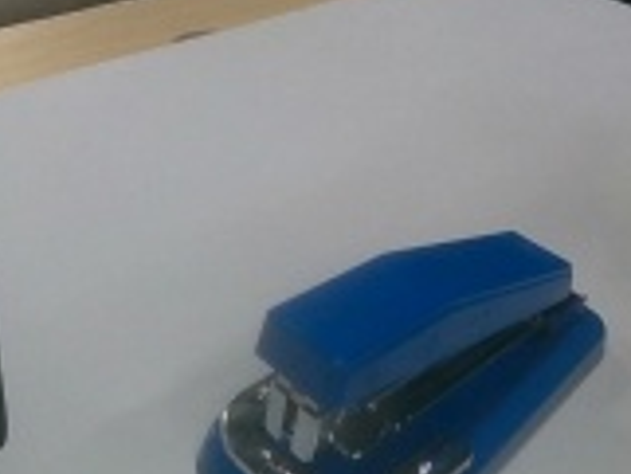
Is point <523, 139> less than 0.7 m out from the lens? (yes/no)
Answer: Yes
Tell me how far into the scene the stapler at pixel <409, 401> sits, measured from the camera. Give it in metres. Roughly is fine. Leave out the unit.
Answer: 0.21
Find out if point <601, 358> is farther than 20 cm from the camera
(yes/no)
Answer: Yes
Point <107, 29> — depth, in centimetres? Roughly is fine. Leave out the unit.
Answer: 49
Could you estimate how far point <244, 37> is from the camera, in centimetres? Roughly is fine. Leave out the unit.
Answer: 44
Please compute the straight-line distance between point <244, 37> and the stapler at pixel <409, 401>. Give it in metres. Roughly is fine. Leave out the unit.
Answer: 0.28
